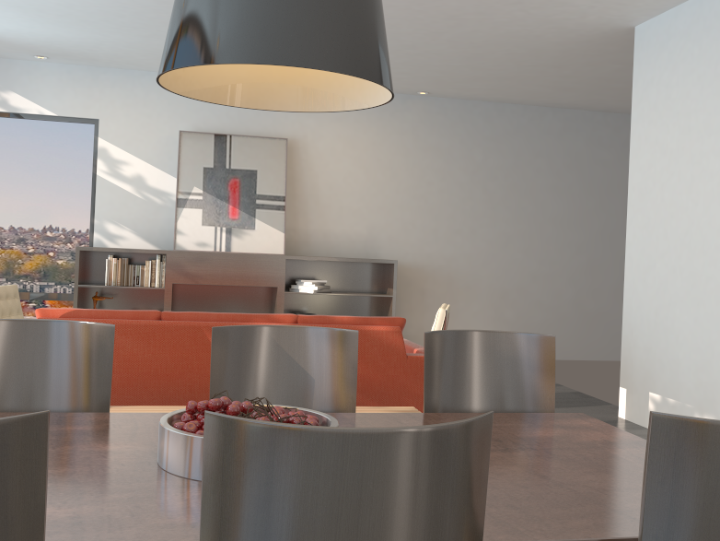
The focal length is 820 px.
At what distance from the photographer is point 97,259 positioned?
891 centimetres

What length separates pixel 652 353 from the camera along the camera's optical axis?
612 centimetres

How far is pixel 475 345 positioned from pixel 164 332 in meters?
2.19

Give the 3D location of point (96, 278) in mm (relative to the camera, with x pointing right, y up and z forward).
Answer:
(-2862, -88, 8919)

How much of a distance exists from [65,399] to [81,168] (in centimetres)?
702

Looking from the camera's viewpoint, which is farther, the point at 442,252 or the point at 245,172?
the point at 442,252

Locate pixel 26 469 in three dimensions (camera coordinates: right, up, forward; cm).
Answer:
(-48, -29, 120)

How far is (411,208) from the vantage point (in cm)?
977

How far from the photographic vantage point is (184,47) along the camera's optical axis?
176cm

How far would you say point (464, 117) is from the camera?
987cm

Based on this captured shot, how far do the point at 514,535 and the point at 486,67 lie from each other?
717 centimetres

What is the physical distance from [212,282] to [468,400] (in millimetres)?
6119

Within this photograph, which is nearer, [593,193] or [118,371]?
[118,371]

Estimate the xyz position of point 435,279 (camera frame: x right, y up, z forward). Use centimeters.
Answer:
(91, -11, 986)

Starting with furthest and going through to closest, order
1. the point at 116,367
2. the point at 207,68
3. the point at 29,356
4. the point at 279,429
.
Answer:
the point at 116,367 > the point at 29,356 > the point at 207,68 > the point at 279,429

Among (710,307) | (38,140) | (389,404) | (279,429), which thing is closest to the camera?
(279,429)

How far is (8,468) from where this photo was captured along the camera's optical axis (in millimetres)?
1172

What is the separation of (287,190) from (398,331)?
4992 mm

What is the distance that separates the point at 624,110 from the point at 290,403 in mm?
8486

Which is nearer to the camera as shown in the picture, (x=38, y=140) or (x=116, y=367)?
(x=116, y=367)

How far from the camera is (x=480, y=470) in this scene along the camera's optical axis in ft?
4.37

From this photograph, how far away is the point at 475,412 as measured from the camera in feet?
9.38

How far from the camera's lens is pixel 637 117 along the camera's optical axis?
643cm
